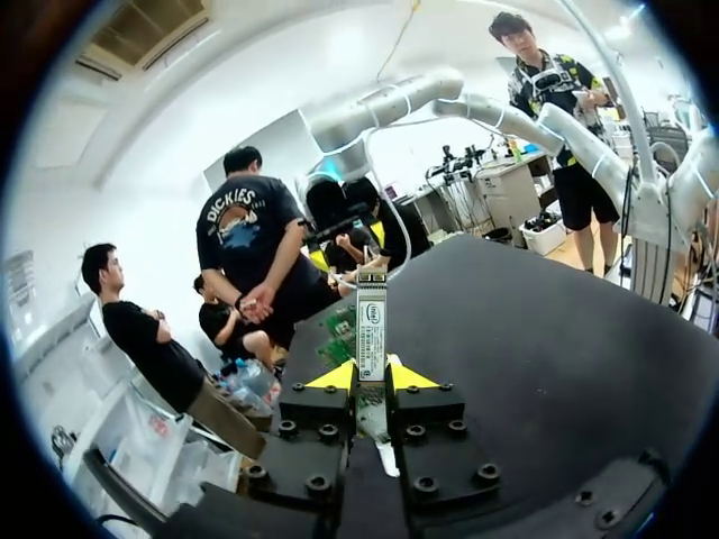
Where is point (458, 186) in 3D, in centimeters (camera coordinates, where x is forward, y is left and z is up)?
(247.0, -101.5, 101.6)

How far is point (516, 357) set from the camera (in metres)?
0.28

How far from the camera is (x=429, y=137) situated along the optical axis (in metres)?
2.73

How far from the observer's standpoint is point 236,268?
86.8 cm

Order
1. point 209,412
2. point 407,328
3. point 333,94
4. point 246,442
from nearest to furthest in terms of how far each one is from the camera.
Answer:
point 407,328 → point 209,412 → point 246,442 → point 333,94

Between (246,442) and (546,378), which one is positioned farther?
(246,442)

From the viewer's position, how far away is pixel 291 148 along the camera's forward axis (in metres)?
2.66

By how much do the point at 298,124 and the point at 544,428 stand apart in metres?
3.43

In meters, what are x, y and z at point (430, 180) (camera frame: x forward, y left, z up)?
(2.549, -0.698, 1.105)

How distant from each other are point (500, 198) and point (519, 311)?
1.82 metres

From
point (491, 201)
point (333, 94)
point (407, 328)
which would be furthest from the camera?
point (333, 94)

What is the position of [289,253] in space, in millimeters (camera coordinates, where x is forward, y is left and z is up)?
(854, 309, 81)

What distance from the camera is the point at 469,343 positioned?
0.36 m

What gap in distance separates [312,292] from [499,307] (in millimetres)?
737

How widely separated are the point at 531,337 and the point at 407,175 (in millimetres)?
2913

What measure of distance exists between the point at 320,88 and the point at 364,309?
332.3 cm

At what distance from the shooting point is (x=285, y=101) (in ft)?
7.42

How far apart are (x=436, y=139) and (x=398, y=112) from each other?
110.02 inches

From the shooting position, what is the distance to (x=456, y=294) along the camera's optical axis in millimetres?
501

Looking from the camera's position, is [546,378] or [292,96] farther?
[292,96]

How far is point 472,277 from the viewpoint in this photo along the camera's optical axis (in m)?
0.52

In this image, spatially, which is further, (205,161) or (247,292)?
(205,161)

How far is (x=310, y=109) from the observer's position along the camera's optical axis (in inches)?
99.68
